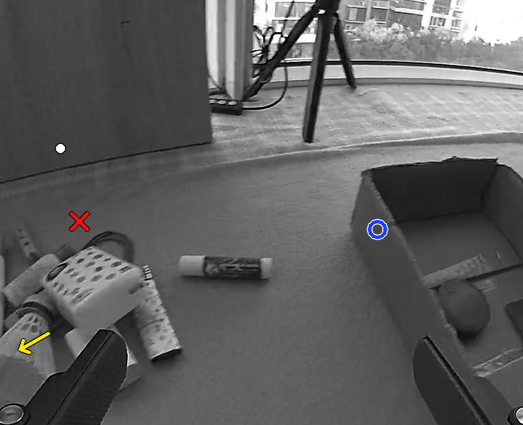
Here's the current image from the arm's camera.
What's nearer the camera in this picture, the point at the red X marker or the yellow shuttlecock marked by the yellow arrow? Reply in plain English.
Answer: The yellow shuttlecock marked by the yellow arrow, by the look of it.
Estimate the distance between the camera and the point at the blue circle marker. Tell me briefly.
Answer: The depth is 27.5 cm.
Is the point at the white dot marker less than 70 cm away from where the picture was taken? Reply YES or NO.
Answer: YES.
